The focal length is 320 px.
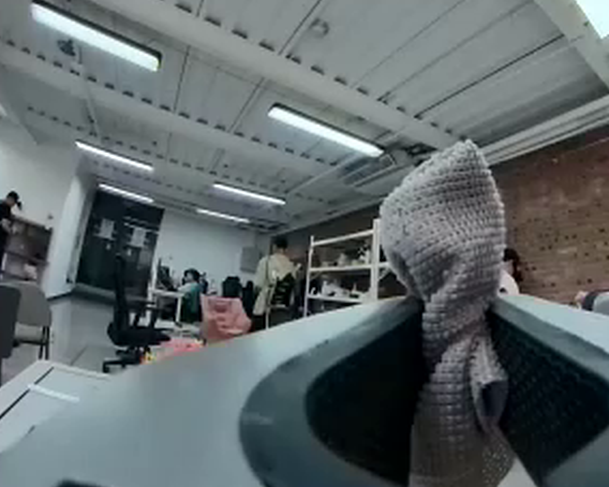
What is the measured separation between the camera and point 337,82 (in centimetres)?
284.7

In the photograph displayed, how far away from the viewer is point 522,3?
1384mm

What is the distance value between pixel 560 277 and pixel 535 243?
440 mm

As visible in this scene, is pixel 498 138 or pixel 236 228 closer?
pixel 498 138

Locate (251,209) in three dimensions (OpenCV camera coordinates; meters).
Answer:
(-1.001, -0.626, 6.627)

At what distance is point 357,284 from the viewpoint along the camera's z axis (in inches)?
199.63

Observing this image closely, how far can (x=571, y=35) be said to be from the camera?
1.310 metres

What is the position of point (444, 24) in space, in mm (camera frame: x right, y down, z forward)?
(896, -1545, 1810)

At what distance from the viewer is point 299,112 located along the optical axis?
291.6 centimetres

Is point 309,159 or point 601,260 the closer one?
point 601,260

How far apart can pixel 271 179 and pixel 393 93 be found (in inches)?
138.92

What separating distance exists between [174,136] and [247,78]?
2.337 meters

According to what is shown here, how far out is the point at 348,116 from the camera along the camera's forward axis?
137.58 inches

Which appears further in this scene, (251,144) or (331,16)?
(251,144)

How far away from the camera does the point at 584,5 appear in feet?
3.064

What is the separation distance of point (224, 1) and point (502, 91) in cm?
255.2

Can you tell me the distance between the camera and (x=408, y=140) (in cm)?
378.7
